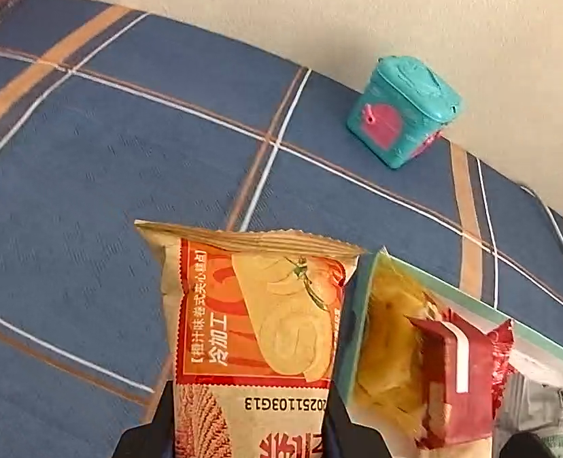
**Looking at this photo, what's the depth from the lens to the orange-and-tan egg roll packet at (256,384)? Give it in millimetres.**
About 89 mm

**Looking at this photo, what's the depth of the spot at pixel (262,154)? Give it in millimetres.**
About 340 mm

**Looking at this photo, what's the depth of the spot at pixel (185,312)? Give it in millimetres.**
About 94 mm

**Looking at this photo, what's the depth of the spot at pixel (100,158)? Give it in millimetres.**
About 286 mm

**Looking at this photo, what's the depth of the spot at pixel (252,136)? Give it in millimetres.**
About 349 mm

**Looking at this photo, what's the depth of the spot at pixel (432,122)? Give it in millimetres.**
About 347 mm

